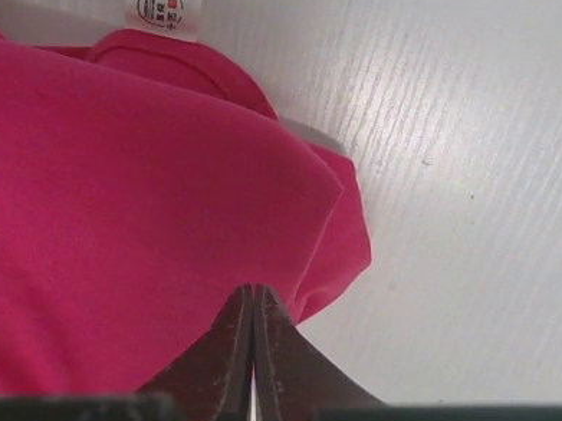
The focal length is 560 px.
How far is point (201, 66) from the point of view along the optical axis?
0.627ft

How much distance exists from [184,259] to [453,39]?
121mm

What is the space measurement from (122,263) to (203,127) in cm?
4.8

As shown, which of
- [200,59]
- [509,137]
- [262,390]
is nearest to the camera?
[262,390]

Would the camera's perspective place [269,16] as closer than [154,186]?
No

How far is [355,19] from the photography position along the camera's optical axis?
0.20 meters

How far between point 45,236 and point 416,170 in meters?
0.13

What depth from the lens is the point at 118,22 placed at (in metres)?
0.20

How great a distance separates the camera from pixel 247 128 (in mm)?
154

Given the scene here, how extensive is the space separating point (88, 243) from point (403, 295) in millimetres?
132

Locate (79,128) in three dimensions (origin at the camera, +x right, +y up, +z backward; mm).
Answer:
(-54, 22, -149)

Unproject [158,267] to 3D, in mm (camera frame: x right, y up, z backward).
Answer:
(-36, -17, -164)

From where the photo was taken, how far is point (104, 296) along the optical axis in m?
0.17

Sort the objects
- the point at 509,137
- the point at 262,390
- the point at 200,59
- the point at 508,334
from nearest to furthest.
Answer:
the point at 262,390 < the point at 200,59 < the point at 509,137 < the point at 508,334

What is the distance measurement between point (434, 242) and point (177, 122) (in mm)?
122

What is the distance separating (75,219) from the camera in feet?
0.52

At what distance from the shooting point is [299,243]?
0.15 m

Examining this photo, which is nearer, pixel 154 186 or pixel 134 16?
pixel 154 186

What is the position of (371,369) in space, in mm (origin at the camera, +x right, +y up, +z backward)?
(40, -71, -248)

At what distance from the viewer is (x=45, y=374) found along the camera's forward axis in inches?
7.33

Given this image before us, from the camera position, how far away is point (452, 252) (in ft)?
0.75

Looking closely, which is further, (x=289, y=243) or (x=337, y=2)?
(x=337, y=2)

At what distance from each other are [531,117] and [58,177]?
16.5 cm
